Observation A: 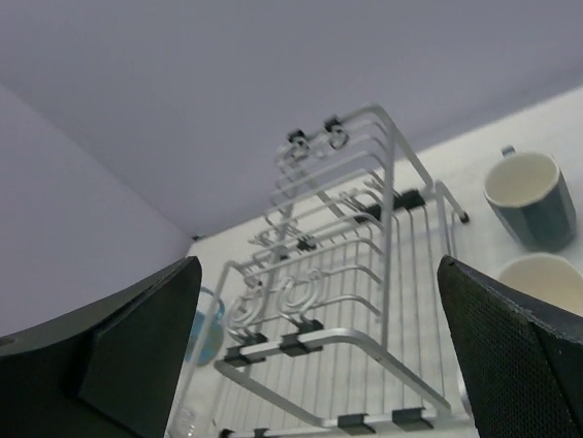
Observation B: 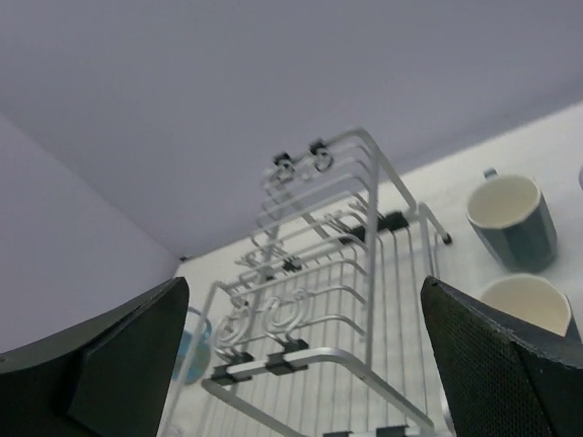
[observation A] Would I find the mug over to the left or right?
right
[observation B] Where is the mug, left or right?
right
